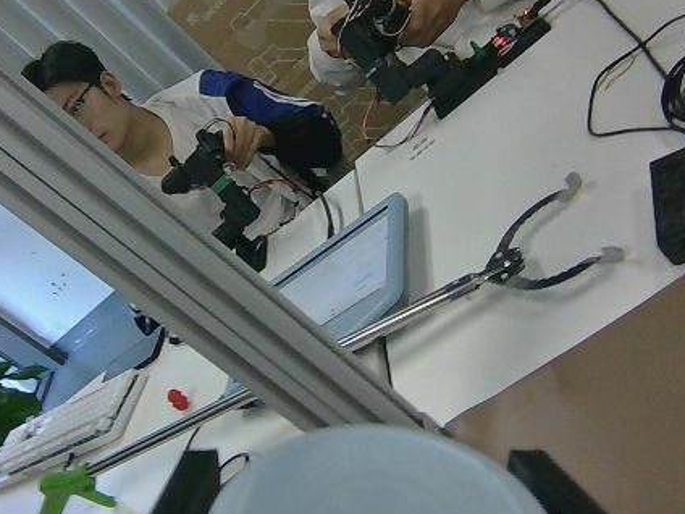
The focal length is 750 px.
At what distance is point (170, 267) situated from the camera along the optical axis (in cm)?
46.5

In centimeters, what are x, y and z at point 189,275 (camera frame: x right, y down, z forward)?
(-9.6, 1.2, 47.2)

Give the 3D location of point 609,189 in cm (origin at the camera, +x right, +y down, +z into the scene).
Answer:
(26.4, -6.7, 75.4)

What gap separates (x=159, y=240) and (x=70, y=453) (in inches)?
36.40

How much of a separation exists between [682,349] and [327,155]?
1.040 meters

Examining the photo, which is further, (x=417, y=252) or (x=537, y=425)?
(x=417, y=252)

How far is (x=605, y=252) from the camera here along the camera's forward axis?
0.685 meters

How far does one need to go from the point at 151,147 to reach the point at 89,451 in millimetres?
622

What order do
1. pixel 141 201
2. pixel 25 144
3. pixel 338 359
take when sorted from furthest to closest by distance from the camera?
pixel 338 359
pixel 141 201
pixel 25 144

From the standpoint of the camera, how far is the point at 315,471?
134 millimetres

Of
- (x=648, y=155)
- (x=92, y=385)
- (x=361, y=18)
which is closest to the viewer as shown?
(x=648, y=155)

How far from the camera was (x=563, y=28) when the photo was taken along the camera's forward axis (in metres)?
1.017

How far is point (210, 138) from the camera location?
4.050 feet

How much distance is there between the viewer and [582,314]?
678 mm

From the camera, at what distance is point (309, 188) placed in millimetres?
1414

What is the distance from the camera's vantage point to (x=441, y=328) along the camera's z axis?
2.632ft

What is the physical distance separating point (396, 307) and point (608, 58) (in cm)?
39.2

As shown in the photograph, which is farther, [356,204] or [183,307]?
[356,204]

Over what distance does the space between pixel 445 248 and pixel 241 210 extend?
43.6cm

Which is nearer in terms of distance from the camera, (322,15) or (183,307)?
(183,307)

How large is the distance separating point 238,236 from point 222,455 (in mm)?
412

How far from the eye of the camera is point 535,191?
2.743ft

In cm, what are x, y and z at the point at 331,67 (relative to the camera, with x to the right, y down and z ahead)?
(-2.1, -37.7, 147.3)
